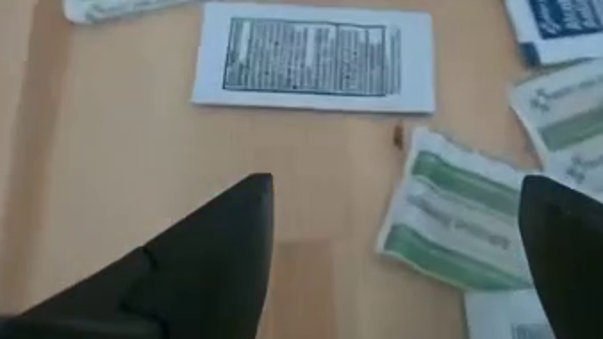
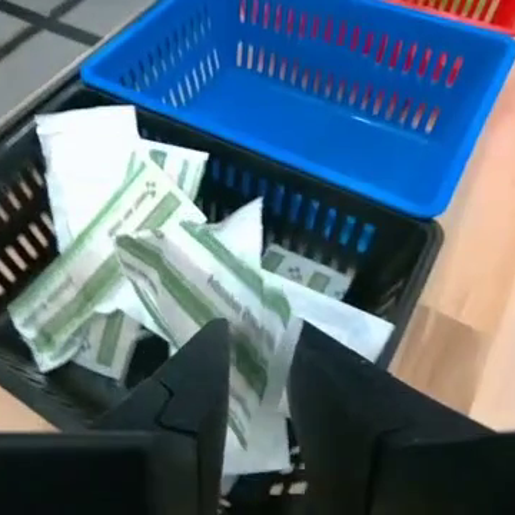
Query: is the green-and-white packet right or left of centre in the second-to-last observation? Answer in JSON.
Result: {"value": "right"}
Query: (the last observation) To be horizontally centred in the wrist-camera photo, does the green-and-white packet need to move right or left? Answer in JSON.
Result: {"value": "right"}
